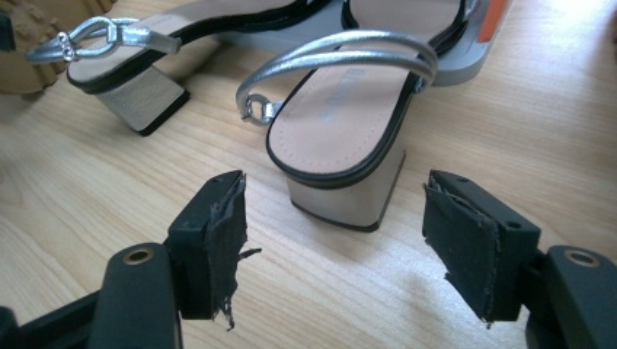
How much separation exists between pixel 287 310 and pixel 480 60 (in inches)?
6.98

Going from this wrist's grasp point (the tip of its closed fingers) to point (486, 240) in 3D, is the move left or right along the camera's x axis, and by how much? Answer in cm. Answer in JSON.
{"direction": "right", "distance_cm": 3.2}

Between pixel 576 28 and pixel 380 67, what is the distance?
14.8cm

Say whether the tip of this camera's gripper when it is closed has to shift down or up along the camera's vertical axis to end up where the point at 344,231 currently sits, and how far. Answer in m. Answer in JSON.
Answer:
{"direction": "down", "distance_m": 0.023}

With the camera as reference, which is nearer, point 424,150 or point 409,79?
point 409,79

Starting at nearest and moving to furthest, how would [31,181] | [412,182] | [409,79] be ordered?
[409,79] < [412,182] < [31,181]

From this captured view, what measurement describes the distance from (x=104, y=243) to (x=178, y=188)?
0.054 meters

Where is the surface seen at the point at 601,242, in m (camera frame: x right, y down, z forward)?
(0.123, 0.029, 0.132)

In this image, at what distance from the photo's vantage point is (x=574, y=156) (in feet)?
0.503

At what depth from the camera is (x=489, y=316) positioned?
7.3cm

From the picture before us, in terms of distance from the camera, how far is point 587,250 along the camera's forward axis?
0.212ft

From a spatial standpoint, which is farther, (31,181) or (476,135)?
(31,181)

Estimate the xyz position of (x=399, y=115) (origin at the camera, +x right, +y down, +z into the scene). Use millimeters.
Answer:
(37, -24, 129)

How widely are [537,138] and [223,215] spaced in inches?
6.52

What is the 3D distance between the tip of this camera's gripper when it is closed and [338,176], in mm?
9

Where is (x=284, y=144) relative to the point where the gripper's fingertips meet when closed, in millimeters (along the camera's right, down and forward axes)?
(-18, -19, 19)

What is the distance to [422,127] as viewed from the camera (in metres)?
0.183

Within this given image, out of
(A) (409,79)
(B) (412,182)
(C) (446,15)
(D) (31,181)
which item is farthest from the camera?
(D) (31,181)

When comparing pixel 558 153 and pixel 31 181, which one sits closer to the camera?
pixel 558 153

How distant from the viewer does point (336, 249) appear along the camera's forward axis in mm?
157

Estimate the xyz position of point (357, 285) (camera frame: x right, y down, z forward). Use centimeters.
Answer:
(2.3, 5.2, 14.5)

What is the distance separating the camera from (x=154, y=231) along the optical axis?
0.616 feet

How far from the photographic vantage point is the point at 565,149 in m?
0.156

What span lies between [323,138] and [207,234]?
72mm

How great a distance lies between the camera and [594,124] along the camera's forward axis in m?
0.160

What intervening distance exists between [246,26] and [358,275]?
0.204m

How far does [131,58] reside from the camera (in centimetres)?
20.1
